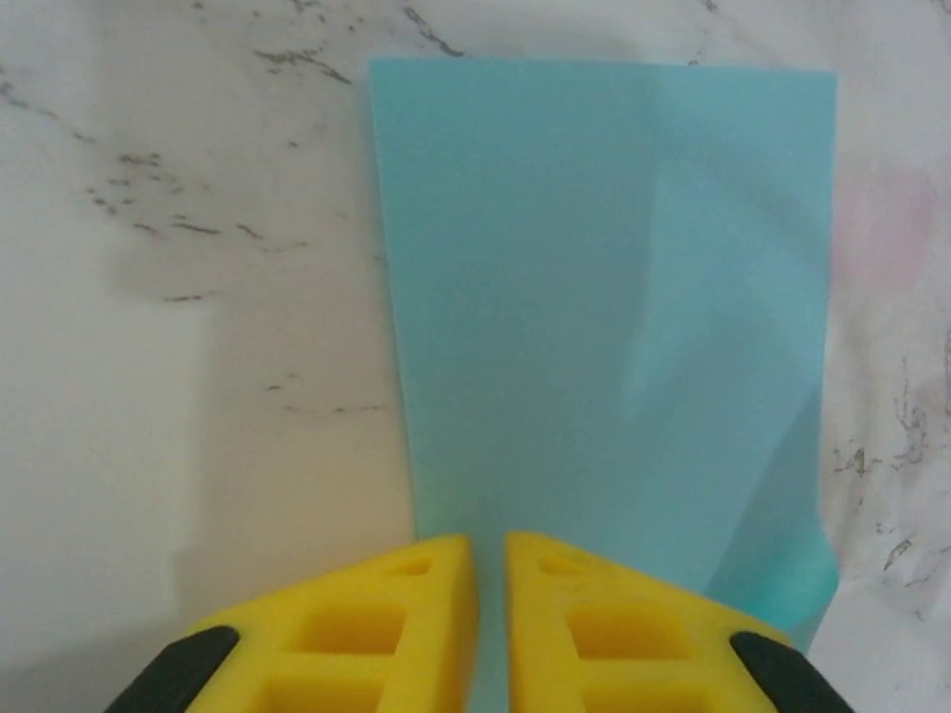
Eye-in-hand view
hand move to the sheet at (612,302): 0.019 m right, then 0.032 m up, then 0.023 m forward
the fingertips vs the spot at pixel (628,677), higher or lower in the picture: higher
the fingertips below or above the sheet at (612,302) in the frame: below
